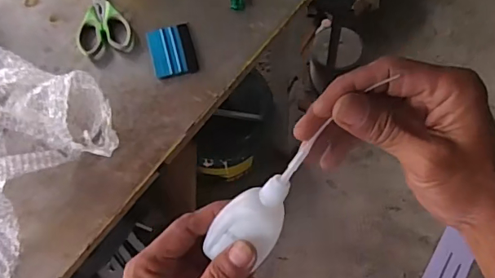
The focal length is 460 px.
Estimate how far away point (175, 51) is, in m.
0.785
